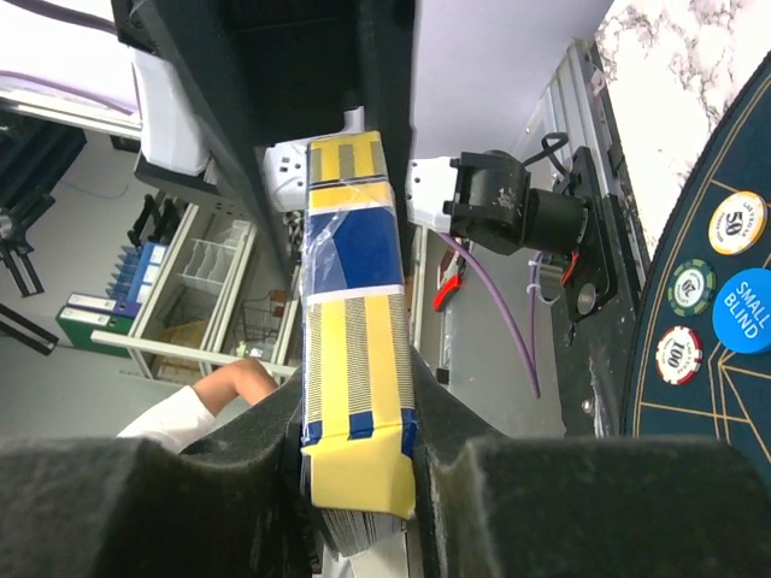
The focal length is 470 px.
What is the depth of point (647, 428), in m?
0.342
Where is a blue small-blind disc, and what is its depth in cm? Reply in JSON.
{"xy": [745, 311], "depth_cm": 27.4}
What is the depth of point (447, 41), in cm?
64.3
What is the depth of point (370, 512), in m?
0.075
